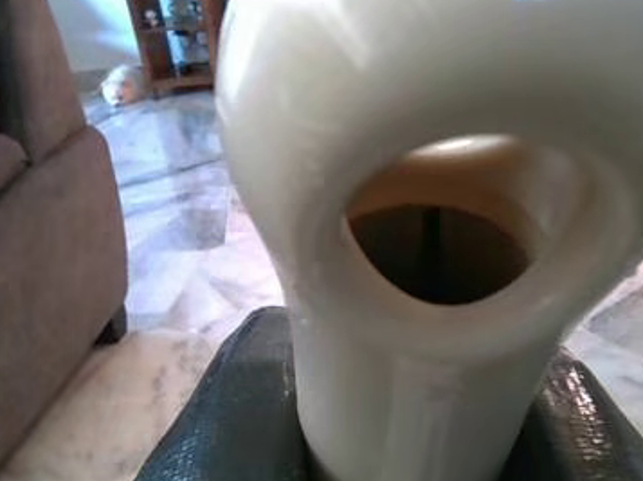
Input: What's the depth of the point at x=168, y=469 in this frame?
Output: 2.5 in
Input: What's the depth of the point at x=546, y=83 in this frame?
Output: 2.2 in
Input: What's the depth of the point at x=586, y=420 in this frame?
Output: 2.6 in
